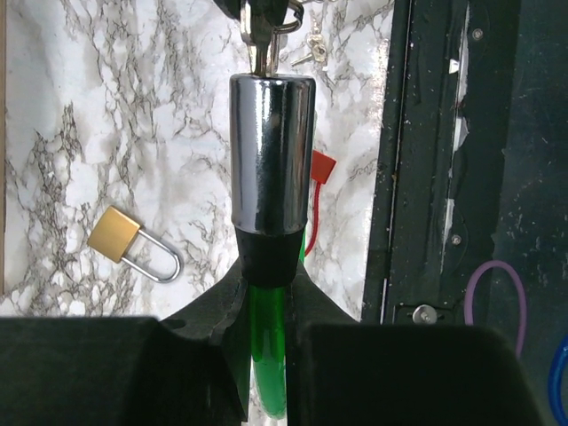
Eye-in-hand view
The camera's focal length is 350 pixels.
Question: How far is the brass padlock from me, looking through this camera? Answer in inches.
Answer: 16.4 inches

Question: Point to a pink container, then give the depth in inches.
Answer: I don't see the pink container anywhere in the frame.

